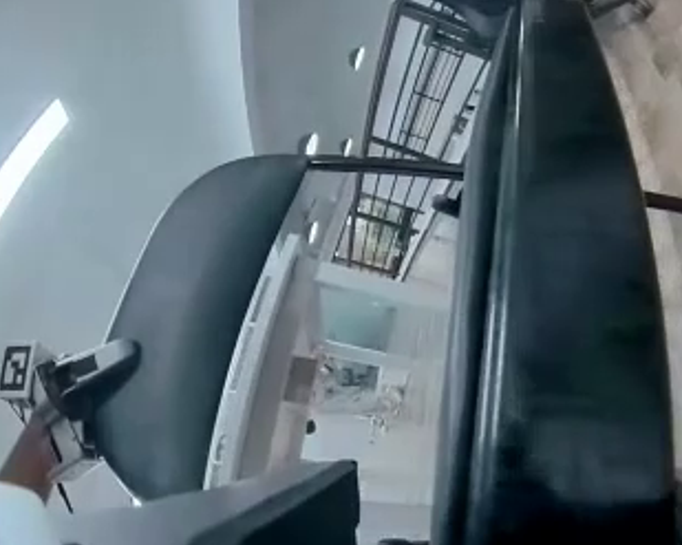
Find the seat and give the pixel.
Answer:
(550, 369)

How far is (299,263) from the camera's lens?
78.5 cm

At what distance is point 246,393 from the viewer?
0.649 metres

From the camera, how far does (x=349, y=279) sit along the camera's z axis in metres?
0.811

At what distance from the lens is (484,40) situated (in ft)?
3.379

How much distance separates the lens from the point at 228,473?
59.2 cm

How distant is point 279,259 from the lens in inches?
30.91
